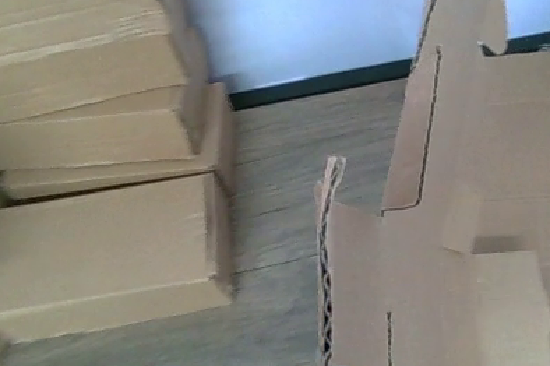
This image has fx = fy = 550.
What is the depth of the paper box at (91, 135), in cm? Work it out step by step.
Real size ~ 17.4 cm
Endpoints: (7, 170), (204, 89)
Size in the image = sqrt((204 - 7)**2 + (170 - 89)**2) = 213 px
Distance = focal length * real size / size in the image = 550 * 17.4 / 213 = 44.9 cm
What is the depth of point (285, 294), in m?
0.433
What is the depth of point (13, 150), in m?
0.428
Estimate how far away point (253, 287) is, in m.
0.439
